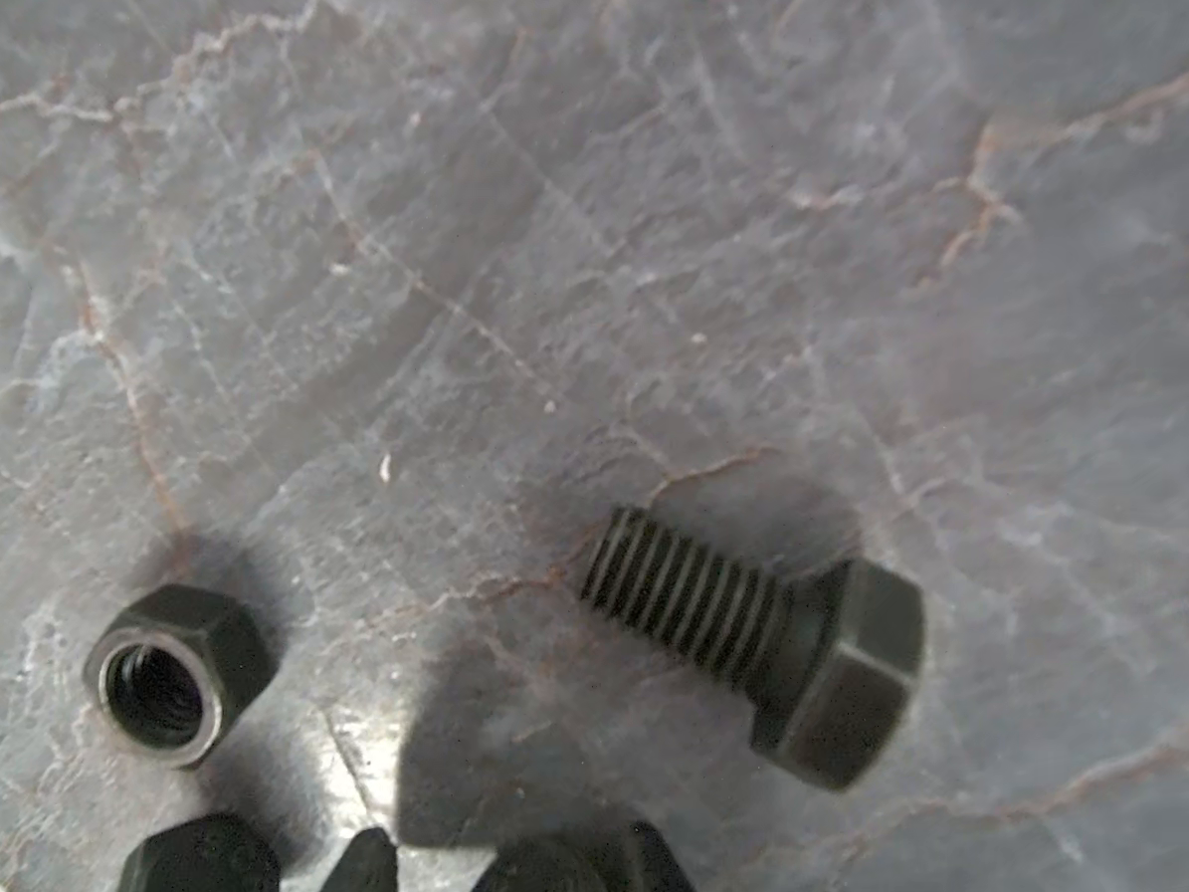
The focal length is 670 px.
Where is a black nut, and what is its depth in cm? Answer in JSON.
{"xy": [177, 671], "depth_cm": 9.4}
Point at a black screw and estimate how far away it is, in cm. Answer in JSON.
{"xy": [820, 646], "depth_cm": 6.6}
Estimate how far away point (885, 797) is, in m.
0.088
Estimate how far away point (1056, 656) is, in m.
0.080
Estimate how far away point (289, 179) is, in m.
0.082
